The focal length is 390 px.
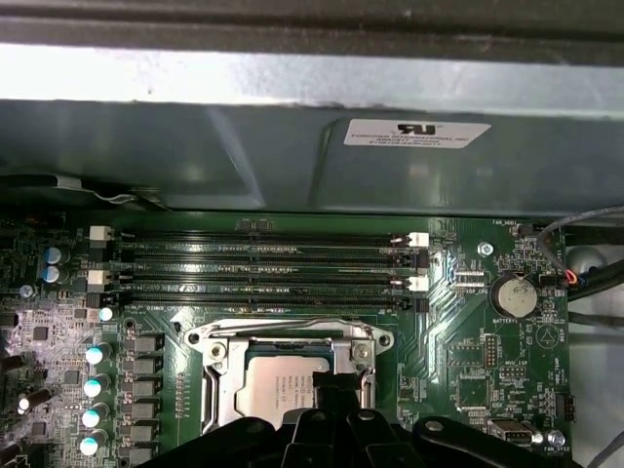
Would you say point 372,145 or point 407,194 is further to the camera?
point 407,194

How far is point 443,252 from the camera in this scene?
197 millimetres

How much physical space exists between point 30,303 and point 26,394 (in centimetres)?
4.3

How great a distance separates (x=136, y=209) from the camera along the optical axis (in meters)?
0.193

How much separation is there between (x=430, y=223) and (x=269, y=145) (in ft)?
0.410

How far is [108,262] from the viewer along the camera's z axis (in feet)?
0.592

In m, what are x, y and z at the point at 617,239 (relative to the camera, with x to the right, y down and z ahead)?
(0.174, 0.000, 0.217)

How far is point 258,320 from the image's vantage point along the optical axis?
0.624 ft

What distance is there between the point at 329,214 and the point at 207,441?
12.1cm

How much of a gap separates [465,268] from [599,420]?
0.380 ft

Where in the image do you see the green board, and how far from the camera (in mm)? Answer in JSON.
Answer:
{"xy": [487, 361], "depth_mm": 194}

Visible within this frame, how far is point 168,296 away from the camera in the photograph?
188mm

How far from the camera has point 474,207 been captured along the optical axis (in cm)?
17.6

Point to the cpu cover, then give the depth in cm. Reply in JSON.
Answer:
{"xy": [223, 375], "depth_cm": 18.2}

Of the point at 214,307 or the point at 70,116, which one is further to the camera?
the point at 214,307

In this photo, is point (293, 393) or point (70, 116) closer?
point (70, 116)

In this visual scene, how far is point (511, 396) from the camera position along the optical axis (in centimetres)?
19.3

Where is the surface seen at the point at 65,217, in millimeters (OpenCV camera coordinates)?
(-123, -11, 192)

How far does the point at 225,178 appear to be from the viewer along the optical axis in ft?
0.470
